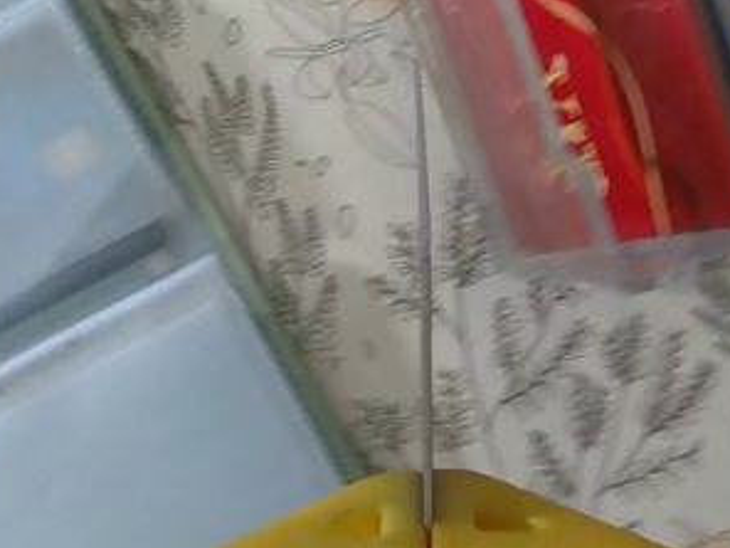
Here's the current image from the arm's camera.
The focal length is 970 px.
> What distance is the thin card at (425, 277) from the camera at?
21.5 cm
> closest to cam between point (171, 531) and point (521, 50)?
Point (521, 50)
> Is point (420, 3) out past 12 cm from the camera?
Yep
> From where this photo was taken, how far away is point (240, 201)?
21.4 cm
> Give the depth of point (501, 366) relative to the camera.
21.9 cm
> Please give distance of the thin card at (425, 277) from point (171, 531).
7.9 cm
